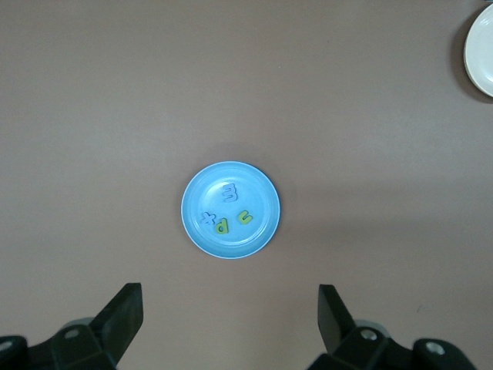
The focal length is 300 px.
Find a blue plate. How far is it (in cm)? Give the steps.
Location: (257, 231)
Endpoints: (181, 210), (280, 210)
Apparent span = 280 - 181 = 99 px
Real span ≈ 20.2 cm
Distance from the camera = focal length × real span / apparent span = 300 × 20.2 / 99 = 61.2 cm
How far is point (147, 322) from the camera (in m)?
0.650
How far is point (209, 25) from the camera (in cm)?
60.2
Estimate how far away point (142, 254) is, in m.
0.637
